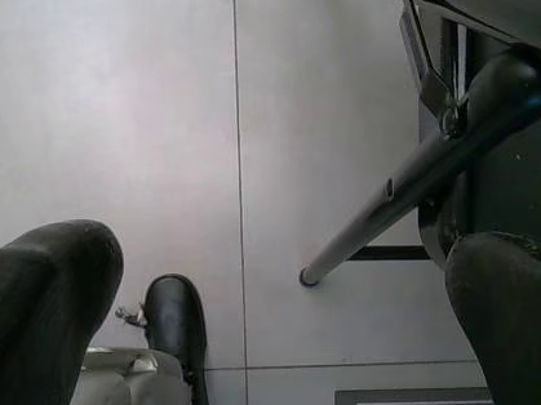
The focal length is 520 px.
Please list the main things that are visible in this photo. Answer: Tiled floor, black shoe, cream fabric item, dark metal tube, dark gripper fingers
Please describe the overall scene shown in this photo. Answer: The photo looks down on a pale grey tiled floor with thin dark seams. A black shoe and a cream-coloured fabric item are at the lower left, while a dark tubular leg and other dark structures occupy the right side. Two dark gripper fingers intrude from the lower left and lower right edges.
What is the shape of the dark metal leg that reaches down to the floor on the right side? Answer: A long, straight cylinder
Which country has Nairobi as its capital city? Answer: Nairobi is the capital city of Kenya.
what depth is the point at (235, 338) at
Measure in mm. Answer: 654
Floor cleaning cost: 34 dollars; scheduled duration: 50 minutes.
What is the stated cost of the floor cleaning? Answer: 34 dollars
